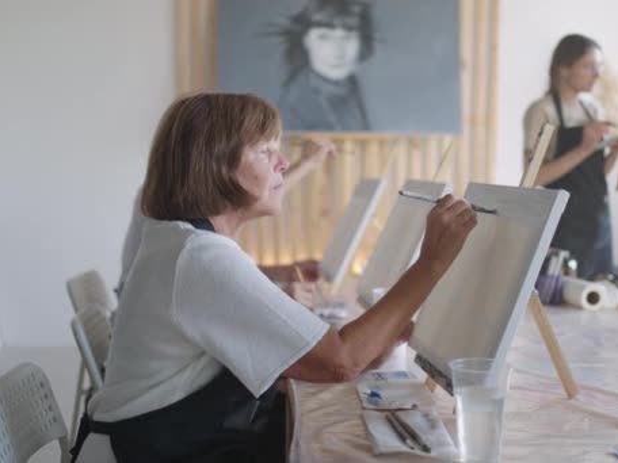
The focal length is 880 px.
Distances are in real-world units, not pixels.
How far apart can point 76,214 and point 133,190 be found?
332 millimetres

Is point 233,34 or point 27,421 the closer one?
point 27,421

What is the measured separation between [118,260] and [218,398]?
3.62m

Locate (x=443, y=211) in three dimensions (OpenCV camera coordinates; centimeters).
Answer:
(22, -3, 139)

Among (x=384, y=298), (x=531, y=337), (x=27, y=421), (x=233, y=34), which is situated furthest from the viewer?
(x=233, y=34)

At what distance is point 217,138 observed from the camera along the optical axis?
1406 millimetres

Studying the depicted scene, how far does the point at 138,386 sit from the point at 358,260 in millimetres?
3599

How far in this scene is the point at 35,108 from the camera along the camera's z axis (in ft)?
15.7

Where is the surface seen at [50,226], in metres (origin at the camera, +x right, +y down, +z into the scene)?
(-1.40, -0.03, 4.83)

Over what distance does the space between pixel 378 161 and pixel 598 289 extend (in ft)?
8.51

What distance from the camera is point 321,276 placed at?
3.17m

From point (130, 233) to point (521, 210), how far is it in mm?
1667

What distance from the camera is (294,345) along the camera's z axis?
1256 millimetres

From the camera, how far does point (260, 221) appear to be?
4.89 metres

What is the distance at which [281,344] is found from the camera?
4.12 feet

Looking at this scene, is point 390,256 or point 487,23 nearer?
point 390,256

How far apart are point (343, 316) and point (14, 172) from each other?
302cm

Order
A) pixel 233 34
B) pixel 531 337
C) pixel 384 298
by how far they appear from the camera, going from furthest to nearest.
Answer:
1. pixel 233 34
2. pixel 531 337
3. pixel 384 298

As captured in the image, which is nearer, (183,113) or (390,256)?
(183,113)

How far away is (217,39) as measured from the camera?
4.69m

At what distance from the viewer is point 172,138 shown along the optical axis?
142cm

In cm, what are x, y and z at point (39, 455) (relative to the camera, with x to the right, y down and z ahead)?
(-95, 80, 316)

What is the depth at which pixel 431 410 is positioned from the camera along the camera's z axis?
1.45 metres
